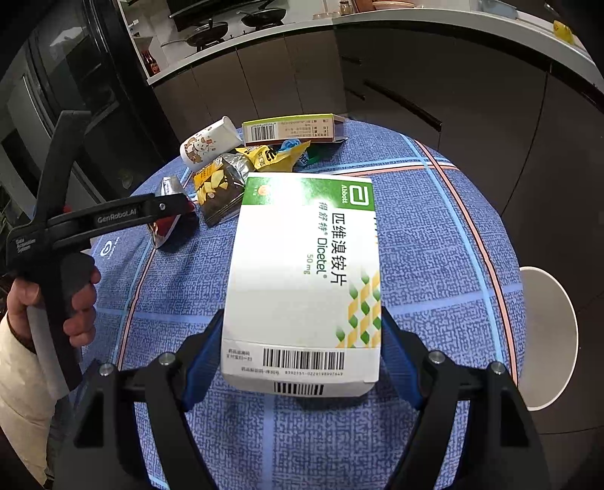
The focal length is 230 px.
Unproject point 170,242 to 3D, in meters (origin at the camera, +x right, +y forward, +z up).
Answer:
(-0.150, 0.230, 0.009)

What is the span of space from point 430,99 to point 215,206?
77.6cm

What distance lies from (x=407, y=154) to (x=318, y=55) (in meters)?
1.441

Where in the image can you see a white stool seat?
(547, 339)

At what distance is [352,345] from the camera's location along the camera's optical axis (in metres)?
0.097

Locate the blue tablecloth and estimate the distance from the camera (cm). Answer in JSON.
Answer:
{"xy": [434, 241], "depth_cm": 16.4}

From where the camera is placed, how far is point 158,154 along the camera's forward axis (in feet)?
4.367

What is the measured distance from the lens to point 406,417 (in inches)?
3.91

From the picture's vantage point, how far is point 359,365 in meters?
0.094

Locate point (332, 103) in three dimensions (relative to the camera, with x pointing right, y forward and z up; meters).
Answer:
(0.202, 1.412, 1.047)

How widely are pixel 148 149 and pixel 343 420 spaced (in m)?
1.792

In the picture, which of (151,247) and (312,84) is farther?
(312,84)

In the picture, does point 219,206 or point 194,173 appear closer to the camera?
point 219,206

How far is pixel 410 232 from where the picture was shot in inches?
6.85

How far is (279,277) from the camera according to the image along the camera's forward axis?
0.109 meters

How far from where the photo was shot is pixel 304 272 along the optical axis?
0.110 meters

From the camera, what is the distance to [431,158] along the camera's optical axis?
0.224m

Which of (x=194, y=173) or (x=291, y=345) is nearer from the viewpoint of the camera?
(x=291, y=345)

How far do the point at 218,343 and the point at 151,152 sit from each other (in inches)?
68.57
